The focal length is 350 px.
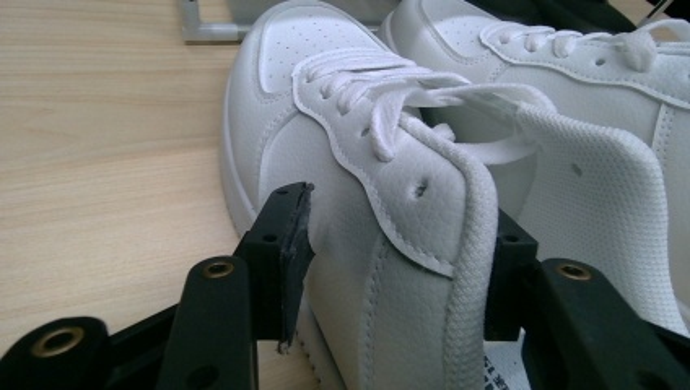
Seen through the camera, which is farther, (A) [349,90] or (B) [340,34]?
(B) [340,34]

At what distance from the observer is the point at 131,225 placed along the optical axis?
159 mm

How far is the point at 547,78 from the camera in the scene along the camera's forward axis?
16.4 centimetres

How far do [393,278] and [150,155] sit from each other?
0.158 meters

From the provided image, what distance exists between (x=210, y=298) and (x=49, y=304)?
0.117 meters

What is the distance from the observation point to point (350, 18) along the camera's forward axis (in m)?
0.191

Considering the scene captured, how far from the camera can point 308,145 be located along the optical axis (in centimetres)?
10.9

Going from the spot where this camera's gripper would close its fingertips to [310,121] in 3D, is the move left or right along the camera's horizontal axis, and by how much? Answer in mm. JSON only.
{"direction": "left", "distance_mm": 21}

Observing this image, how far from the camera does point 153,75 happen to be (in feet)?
0.709

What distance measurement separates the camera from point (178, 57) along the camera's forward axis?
23.0cm

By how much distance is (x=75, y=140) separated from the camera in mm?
178

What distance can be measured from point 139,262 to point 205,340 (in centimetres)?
11.8

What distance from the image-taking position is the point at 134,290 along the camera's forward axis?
143mm

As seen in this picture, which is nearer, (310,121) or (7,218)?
(310,121)

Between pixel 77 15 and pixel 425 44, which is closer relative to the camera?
pixel 425 44

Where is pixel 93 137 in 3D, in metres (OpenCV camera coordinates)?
(-0.131, -0.030, 0.182)

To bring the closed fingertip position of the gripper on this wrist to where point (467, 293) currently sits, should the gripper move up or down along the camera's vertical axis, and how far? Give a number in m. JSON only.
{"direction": "down", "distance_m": 0.017}

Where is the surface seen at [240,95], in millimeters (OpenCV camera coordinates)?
(-46, -44, 155)

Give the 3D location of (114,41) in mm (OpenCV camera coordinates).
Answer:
(-149, -100, 227)

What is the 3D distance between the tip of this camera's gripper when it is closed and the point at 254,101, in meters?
0.068

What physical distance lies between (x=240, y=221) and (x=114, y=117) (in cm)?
10.6

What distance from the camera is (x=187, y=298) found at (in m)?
0.062

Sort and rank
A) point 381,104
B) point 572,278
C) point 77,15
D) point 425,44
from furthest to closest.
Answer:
1. point 77,15
2. point 425,44
3. point 381,104
4. point 572,278

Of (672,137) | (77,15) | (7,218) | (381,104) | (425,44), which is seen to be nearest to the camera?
(381,104)

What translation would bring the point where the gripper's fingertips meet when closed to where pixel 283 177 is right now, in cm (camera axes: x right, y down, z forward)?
(-3.0, -0.8, 0.4)

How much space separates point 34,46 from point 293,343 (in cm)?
23.4

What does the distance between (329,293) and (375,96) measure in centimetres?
5.5
